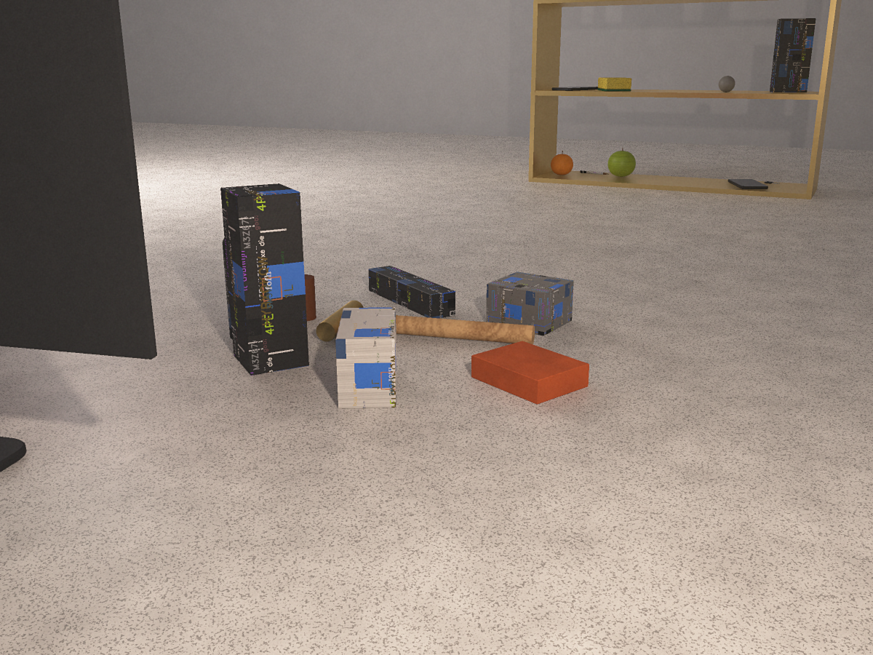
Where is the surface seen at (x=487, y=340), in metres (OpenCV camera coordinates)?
(0.066, 0.018, 1.113)

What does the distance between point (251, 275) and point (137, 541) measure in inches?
15.07

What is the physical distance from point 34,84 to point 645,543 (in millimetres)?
558

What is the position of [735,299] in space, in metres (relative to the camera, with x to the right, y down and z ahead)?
(0.459, -0.043, 1.305)

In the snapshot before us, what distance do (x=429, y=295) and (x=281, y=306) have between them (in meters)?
0.27

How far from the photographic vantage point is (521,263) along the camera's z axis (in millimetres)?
1543

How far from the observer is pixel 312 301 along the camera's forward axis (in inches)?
47.41

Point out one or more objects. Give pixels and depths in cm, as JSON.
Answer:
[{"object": "box", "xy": [530, 301], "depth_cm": 113.5}]

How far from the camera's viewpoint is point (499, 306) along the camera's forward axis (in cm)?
116.5

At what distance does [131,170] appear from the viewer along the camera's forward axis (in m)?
0.60

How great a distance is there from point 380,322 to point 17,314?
380 mm

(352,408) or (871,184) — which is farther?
(871,184)

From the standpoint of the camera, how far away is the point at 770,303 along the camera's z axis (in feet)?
4.20

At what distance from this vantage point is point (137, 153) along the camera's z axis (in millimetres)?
3394

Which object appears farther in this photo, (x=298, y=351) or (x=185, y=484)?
(x=298, y=351)

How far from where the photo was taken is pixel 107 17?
1.875ft

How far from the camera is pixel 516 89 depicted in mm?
3967
